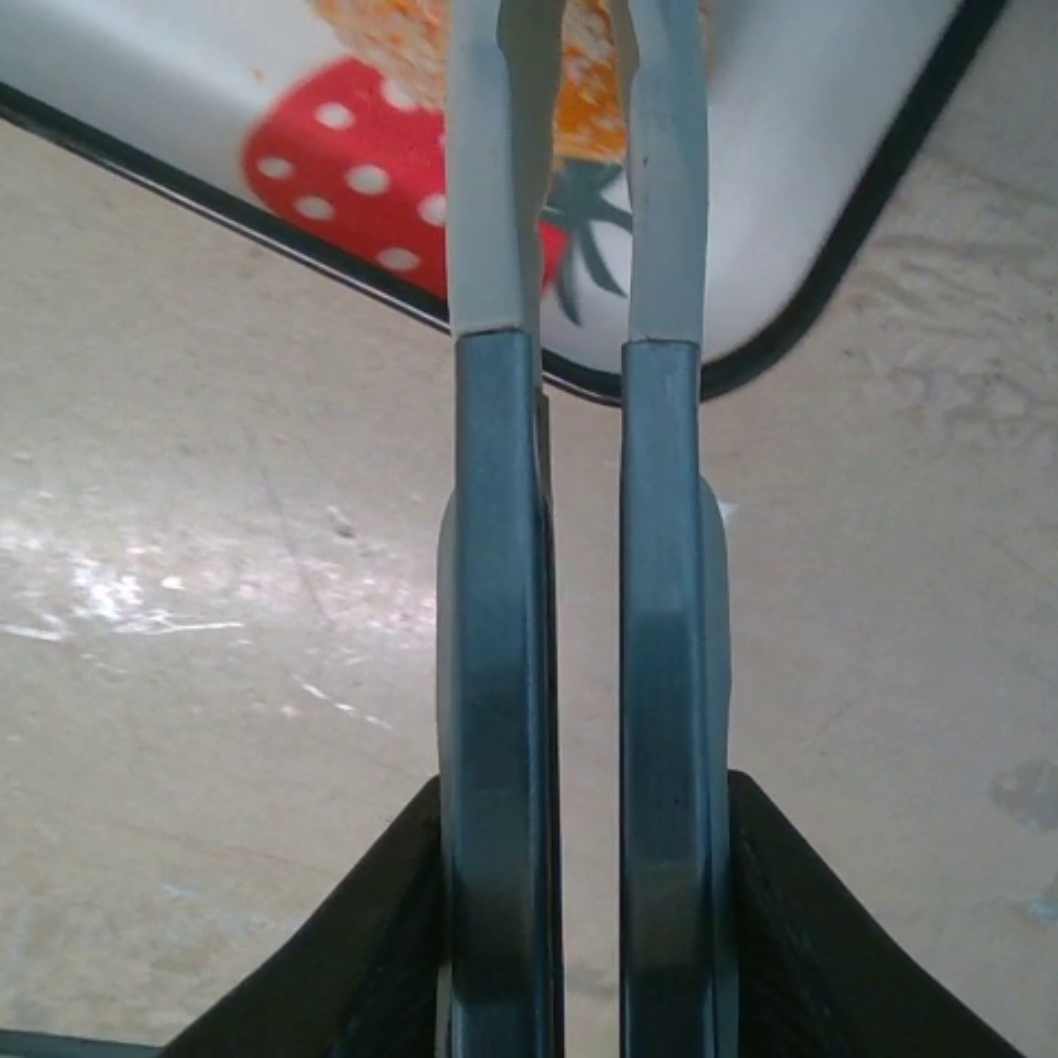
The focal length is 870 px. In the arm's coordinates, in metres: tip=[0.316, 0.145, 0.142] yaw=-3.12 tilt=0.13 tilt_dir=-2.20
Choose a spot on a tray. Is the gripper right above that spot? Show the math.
Tray: pixel (201, 98)
Where the gripper would land: (588, 818)
Error right in the image ≈ -0.071 m
Error up in the image ≈ 0.084 m
Image right, in the arm's axes = (cos(yaw), sin(yaw)) = (cos(-3.12), sin(-3.12)) = (-1.000, -0.022)
Image up, in the arm's axes = (-sin(yaw), cos(yaw)) = (0.022, -1.000)
Move = error right * image right + error up * image up = -0.071 * (-1.000, -0.022) + 0.084 * (0.022, -1.000) = (0.073, -0.082) m
Target = tip + move = (0.316, 0.145) + (0.073, -0.082) = (0.389, 0.063) m
Distance to move = sqrt(0.073^2 + (-0.082)^2) = 0.110 m
Lined up (within 0.02 m)? 0.110 >= 0.02, so no
